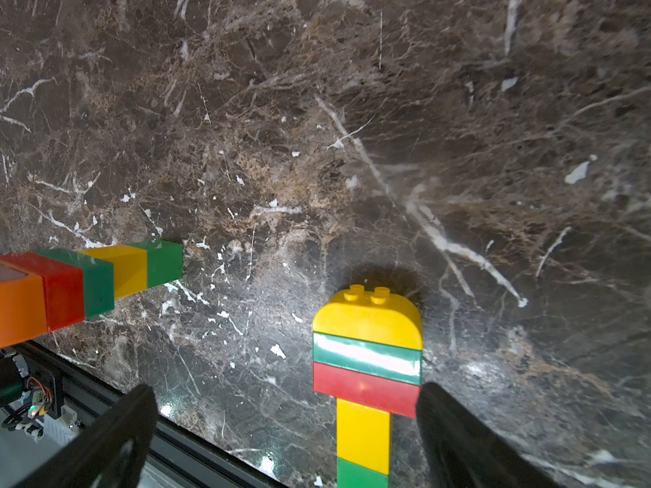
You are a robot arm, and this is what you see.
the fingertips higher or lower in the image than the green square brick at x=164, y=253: lower
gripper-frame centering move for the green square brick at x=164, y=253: 11.0 centimetres to the left, 2.8 centimetres down
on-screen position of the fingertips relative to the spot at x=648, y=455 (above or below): above
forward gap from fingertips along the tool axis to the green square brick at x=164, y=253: 14.9 centimetres
